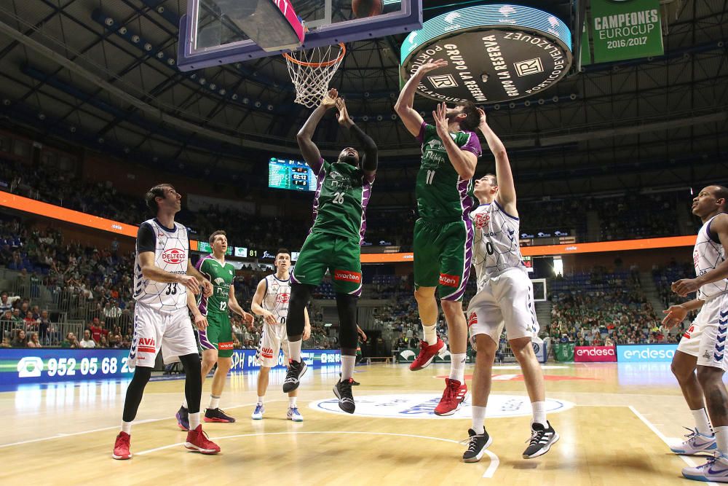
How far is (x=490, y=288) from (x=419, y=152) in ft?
87.0

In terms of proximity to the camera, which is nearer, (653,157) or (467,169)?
(467,169)

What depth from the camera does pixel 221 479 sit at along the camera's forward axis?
4047mm

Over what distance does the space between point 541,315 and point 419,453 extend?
100 feet

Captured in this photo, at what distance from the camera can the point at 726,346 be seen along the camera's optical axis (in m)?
4.19

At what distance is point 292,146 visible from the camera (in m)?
31.2

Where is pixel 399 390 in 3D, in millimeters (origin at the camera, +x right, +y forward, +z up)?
(747, 11945, -3126)

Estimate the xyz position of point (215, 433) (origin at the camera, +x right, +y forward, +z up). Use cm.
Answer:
(-166, 633, -214)

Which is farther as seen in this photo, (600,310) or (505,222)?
(600,310)

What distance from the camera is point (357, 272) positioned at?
5.21m

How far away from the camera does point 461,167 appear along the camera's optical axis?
509 cm

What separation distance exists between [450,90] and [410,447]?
8896mm

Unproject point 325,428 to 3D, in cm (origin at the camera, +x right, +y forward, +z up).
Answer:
(-46, 676, -221)

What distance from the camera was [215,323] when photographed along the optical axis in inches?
308

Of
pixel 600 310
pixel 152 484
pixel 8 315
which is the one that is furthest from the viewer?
pixel 600 310

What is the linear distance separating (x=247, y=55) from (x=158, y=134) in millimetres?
24159

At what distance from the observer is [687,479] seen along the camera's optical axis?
13.1 feet

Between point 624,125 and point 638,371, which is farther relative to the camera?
point 624,125

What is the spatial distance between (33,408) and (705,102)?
101ft

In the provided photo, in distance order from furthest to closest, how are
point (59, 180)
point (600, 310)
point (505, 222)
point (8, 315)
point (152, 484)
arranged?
point (600, 310) → point (59, 180) → point (8, 315) → point (505, 222) → point (152, 484)

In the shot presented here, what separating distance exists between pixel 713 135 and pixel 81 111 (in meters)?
32.8

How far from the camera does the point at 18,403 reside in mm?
9648

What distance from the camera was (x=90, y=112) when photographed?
26.4 m
